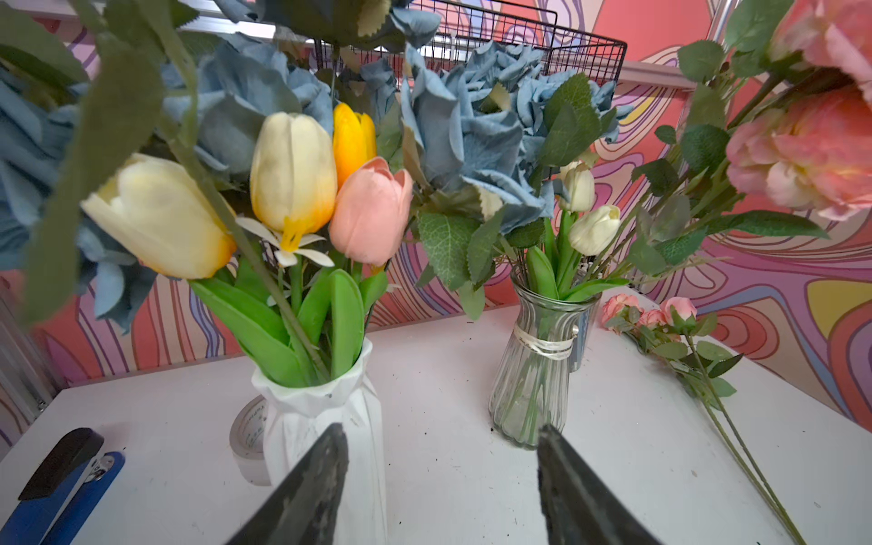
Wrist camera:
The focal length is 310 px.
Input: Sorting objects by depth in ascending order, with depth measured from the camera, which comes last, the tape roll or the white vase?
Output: the tape roll
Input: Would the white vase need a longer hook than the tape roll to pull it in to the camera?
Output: no
